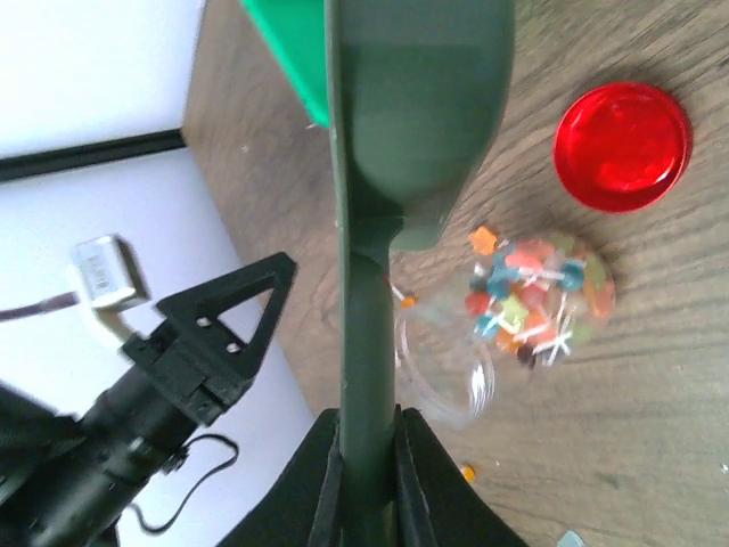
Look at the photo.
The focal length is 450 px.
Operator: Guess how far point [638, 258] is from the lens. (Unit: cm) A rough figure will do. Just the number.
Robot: 24
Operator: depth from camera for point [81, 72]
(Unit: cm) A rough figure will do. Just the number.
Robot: 61
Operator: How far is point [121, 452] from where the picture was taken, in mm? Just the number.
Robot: 248
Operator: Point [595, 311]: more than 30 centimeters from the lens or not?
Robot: no
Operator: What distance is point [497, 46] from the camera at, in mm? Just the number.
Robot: 67
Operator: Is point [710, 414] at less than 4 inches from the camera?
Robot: no
